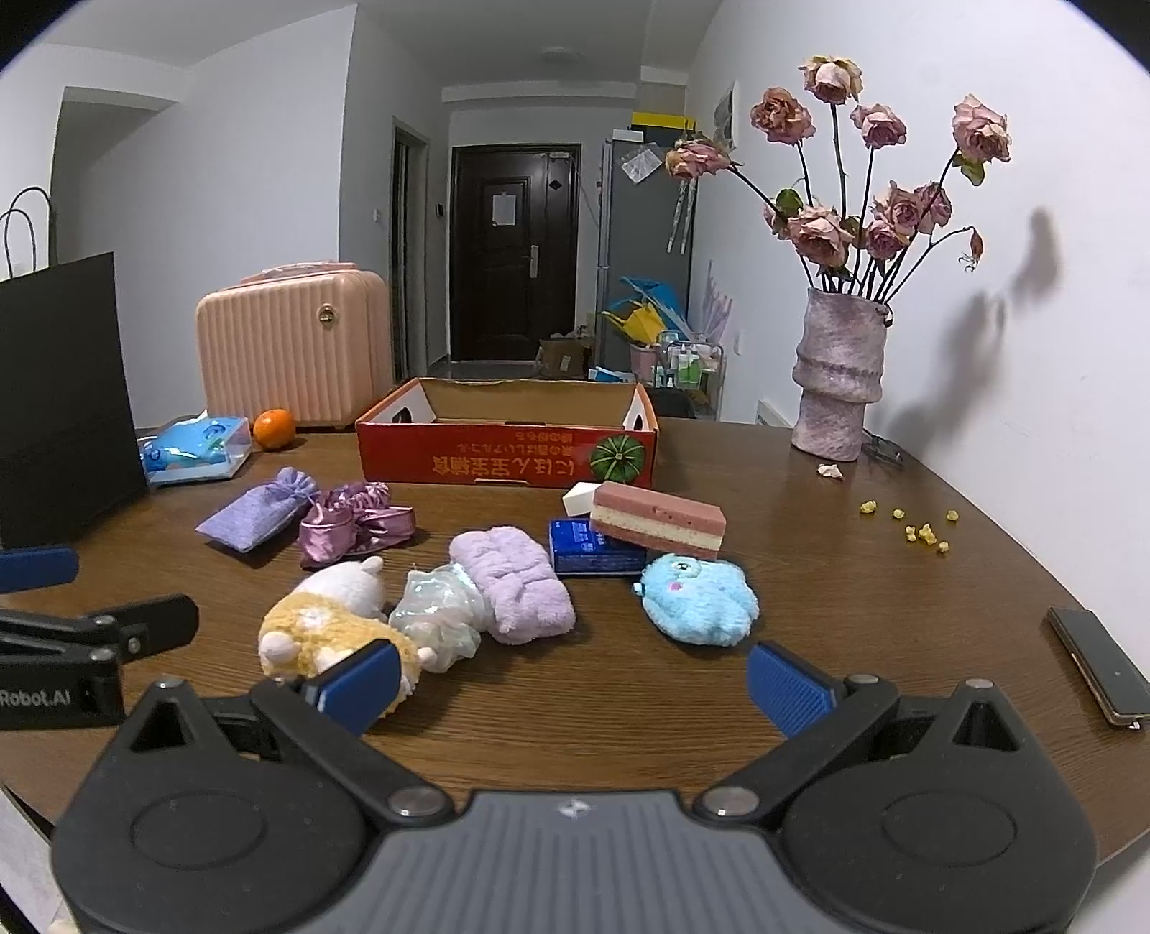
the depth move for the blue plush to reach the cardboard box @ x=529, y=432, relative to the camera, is farther
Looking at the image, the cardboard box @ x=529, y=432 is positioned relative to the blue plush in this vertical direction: up.
